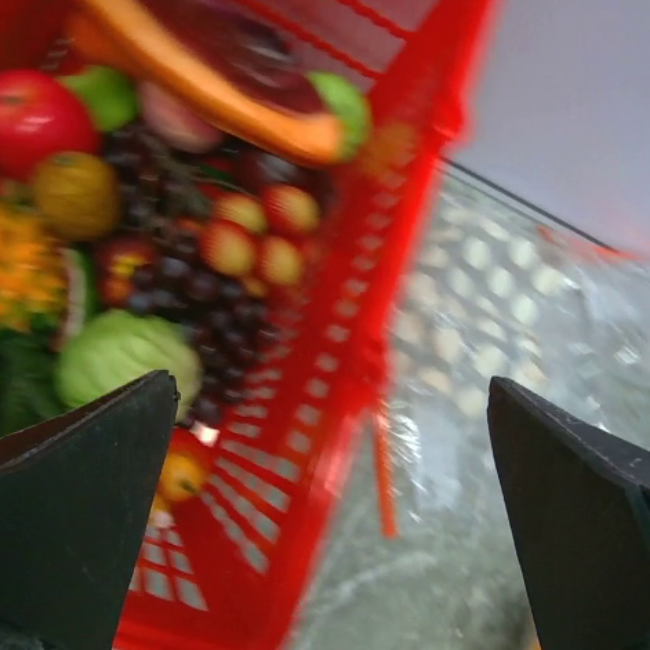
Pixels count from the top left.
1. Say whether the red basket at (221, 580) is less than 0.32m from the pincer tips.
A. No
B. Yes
B
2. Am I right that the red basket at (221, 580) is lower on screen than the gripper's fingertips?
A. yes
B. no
A
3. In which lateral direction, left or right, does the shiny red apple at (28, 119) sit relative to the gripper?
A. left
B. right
A
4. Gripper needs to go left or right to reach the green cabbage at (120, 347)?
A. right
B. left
B
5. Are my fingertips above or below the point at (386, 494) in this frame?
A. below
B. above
B
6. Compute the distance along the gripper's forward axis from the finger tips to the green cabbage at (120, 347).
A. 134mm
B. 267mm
A
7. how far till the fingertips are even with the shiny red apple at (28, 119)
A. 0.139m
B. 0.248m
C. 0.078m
B
